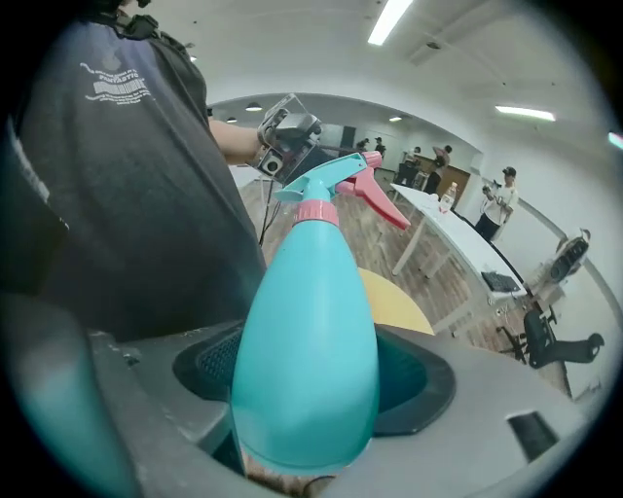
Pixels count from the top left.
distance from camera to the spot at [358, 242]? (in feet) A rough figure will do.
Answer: Depth: 7 feet.
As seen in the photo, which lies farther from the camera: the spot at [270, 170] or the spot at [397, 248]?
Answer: Farther: the spot at [397, 248]
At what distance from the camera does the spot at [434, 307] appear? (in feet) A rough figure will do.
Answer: Close to 4 feet.
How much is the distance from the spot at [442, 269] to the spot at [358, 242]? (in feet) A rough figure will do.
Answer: Estimated: 5 feet.
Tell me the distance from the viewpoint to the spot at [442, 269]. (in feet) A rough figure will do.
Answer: 6 feet, roughly.
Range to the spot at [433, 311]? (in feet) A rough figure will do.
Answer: Somewhere near 4 feet.
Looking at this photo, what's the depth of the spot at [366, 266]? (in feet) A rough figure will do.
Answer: About 6 feet from the camera.
